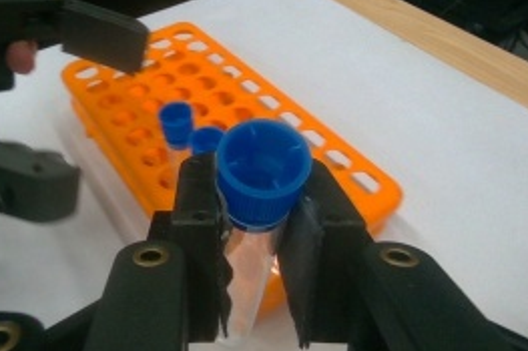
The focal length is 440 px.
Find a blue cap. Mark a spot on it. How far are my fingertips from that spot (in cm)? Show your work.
Where the fingertips would meet: pixel (240, 191), depth ~ 11.2 cm
Blue cap: pixel (175, 113), depth ~ 20.2 cm
Forward = object depth - fingertip depth = 20.2 - 11.2 = 9.0 cm
Right of the fingertips ~ -2.3 cm
Down from the fingertips ~ -3.1 cm
Total distance = sqrt(forward**2 + right**2 + down**2) = sqrt(9.0**2 + (-2.3)**2 + (-3.1)**2) = 9.8 cm
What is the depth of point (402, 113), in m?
0.364
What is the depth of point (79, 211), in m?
0.308
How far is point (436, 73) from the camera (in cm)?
40.0
